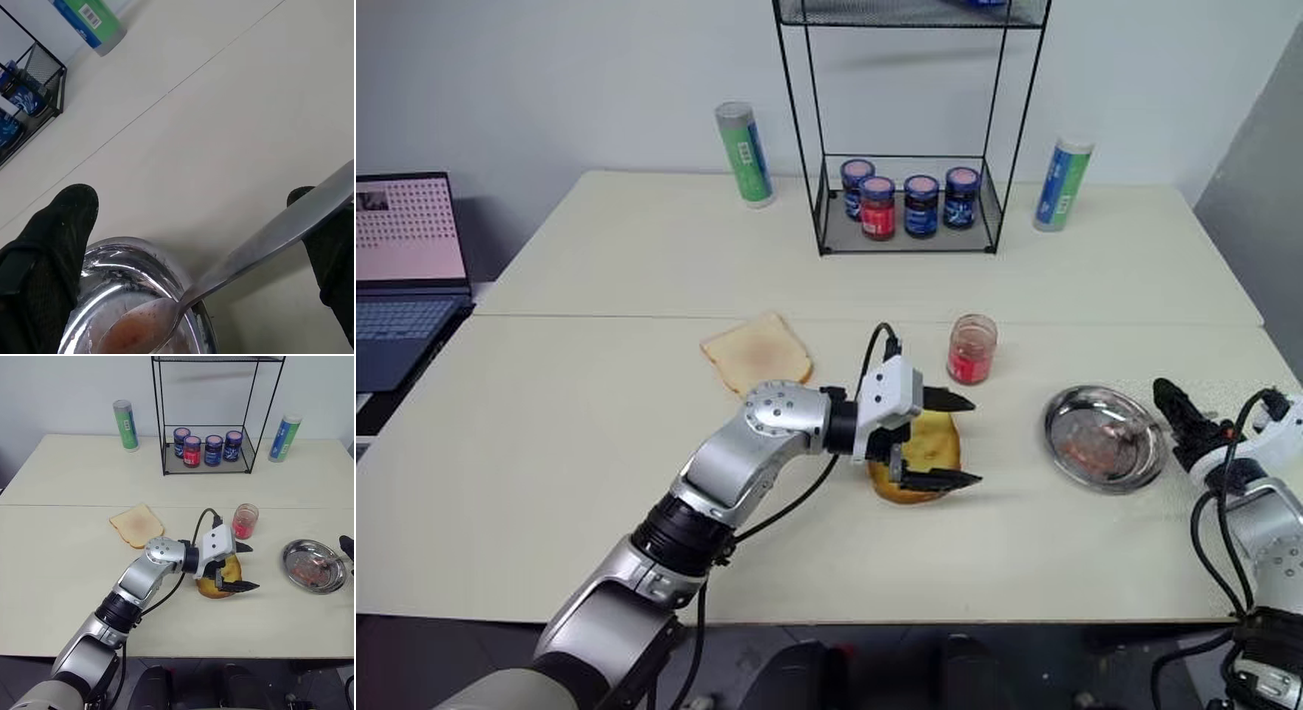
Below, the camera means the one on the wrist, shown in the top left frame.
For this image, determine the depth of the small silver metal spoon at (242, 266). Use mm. 86
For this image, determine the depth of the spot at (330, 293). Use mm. 78
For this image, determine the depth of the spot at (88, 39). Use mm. 425
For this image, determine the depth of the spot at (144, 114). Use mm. 271
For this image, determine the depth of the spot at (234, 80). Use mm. 217
